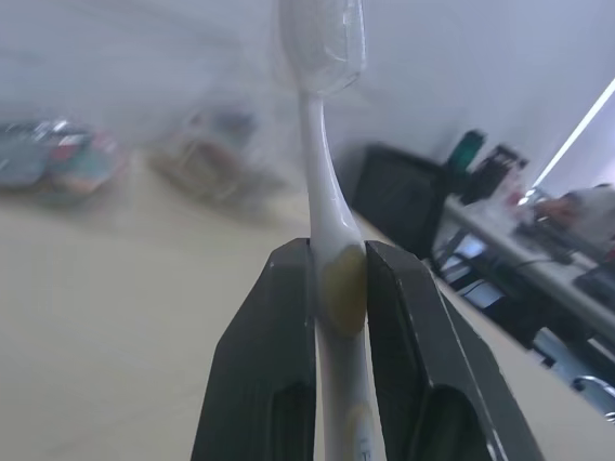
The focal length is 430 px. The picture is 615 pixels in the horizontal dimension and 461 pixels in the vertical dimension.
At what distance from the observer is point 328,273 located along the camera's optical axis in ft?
0.300

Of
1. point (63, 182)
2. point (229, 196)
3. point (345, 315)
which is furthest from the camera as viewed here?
point (229, 196)

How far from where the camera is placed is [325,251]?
0.094m

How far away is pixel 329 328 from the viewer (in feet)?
0.297

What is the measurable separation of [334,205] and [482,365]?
50mm

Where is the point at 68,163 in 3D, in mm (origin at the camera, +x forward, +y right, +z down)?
(423, -238, -67)

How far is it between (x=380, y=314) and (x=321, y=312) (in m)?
0.015

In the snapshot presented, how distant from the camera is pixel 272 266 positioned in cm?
8.2

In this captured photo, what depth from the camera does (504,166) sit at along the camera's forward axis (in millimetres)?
1193

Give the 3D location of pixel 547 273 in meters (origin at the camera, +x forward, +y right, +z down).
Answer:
(1.020, 0.578, 0.103)

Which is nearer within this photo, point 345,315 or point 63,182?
point 345,315

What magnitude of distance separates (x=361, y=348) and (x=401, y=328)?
0.080 feet

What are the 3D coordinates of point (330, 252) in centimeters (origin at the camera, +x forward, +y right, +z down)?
(9.3, 0.5, 0.5)

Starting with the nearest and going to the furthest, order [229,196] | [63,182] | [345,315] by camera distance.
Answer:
1. [345,315]
2. [63,182]
3. [229,196]

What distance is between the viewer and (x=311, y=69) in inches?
4.95

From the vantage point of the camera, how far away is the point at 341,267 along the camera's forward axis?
0.092m

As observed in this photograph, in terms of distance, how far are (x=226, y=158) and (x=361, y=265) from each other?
0.499m

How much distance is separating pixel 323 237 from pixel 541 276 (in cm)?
108.8

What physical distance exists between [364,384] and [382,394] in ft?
0.042

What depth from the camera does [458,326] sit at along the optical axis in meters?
0.068

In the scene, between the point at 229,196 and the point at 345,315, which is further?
the point at 229,196

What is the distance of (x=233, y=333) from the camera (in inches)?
2.65
